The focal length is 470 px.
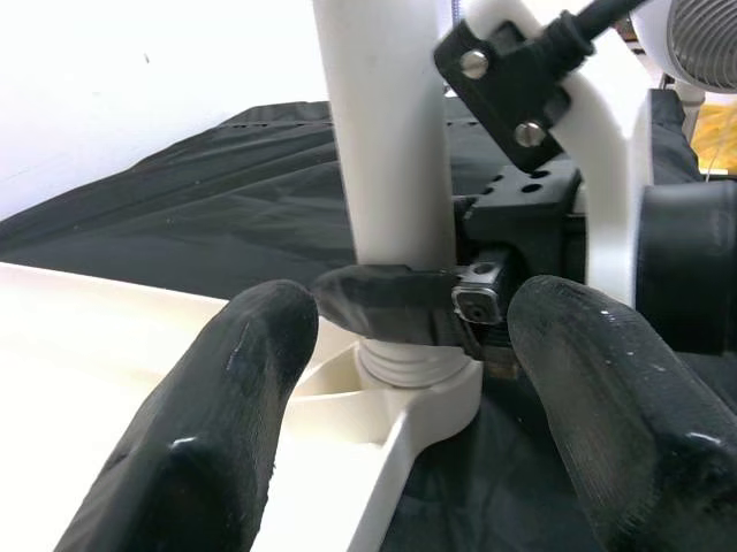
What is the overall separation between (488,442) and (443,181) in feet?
0.363

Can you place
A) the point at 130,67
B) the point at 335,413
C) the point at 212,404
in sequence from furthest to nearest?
the point at 130,67 → the point at 335,413 → the point at 212,404

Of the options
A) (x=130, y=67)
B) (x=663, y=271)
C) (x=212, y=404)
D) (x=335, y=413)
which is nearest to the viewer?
(x=212, y=404)

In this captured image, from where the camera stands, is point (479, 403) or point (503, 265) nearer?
point (503, 265)

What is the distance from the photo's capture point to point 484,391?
0.216m

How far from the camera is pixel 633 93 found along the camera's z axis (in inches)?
4.26

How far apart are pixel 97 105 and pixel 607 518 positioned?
664 millimetres

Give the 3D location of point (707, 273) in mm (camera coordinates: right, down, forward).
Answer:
(77, 0, 108)

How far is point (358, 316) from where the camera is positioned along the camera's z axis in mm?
158

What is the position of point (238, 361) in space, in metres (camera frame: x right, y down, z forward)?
(-0.019, 0.013, 0.067)

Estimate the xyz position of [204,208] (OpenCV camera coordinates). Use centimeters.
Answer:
(-15.5, -6.0, 43.3)

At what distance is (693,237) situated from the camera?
4.35 inches

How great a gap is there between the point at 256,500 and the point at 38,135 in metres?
0.590

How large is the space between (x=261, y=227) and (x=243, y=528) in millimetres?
332

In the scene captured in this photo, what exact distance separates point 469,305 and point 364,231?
47 mm

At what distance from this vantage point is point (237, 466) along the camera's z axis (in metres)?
0.061

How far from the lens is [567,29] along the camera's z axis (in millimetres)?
89

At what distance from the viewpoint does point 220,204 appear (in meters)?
0.436

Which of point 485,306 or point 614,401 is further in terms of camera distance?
point 485,306

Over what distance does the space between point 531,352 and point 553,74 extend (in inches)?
2.20

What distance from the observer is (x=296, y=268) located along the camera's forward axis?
31.8cm

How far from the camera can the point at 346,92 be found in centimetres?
13.6
